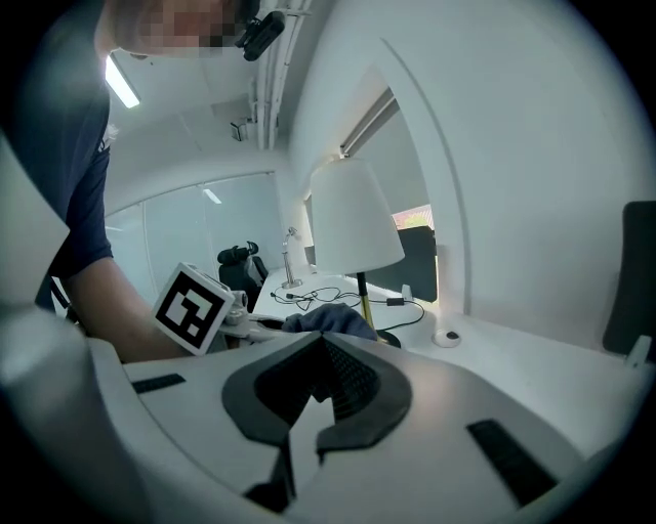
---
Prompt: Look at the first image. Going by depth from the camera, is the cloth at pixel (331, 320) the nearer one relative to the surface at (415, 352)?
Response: yes

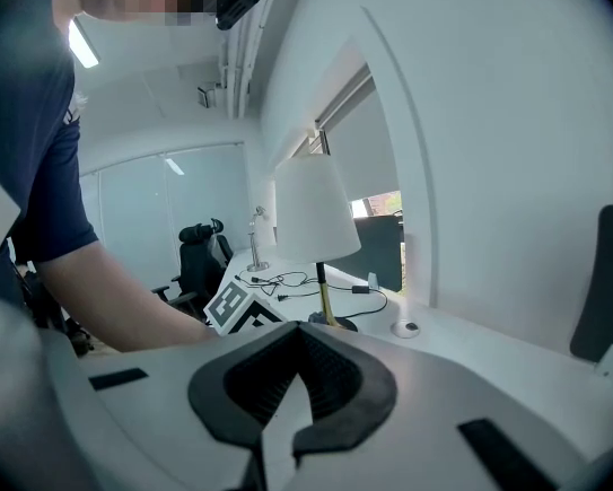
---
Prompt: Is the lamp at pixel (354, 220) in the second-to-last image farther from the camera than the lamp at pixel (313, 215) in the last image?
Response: no

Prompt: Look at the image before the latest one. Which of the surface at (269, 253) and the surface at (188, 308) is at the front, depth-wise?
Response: the surface at (188, 308)

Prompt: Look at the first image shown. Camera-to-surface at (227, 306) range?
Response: about 11.9 cm

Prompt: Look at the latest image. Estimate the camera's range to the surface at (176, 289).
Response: about 203.5 cm

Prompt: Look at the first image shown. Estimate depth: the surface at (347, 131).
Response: about 90.8 cm

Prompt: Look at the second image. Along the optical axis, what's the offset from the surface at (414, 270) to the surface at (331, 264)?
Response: about 37.2 cm

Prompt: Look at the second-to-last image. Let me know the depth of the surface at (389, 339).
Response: about 31.9 cm

